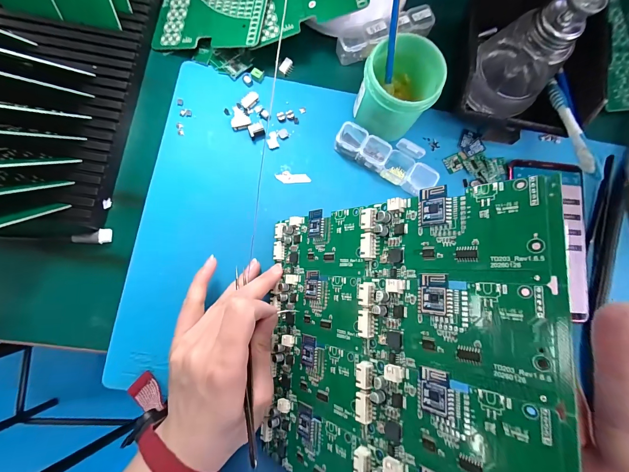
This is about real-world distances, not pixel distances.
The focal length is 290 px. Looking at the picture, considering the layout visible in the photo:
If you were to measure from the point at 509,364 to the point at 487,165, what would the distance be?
225 mm

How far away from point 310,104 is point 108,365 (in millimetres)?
293

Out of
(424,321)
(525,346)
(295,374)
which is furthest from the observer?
(295,374)

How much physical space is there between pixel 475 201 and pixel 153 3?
13.19 inches

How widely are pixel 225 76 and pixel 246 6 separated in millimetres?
63

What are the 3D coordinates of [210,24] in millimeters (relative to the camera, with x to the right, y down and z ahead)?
(-97, -197, 275)

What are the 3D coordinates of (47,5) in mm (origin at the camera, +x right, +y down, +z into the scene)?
(-235, -202, 258)

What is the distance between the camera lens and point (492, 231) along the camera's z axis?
0.453 feet

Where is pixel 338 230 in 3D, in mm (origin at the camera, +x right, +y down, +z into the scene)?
(17, -4, 212)

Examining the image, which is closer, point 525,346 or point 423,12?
point 525,346

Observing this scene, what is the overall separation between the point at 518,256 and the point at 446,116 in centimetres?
21.7

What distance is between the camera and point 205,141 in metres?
0.28

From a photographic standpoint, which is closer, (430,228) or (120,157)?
(430,228)

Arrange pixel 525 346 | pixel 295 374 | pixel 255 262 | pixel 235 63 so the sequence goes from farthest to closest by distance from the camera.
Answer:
pixel 235 63 → pixel 255 262 → pixel 295 374 → pixel 525 346

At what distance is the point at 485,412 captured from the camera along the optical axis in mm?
131

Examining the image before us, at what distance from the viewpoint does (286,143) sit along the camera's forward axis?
0.924 ft

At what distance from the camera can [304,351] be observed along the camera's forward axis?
0.22m

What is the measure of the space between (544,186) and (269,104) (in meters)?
0.24

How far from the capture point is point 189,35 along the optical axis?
27.9 centimetres

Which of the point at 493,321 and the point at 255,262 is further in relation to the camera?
the point at 255,262

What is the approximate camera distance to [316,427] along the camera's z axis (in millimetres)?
203

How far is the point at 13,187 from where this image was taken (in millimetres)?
208

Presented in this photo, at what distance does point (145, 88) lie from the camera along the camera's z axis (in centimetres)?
28.3
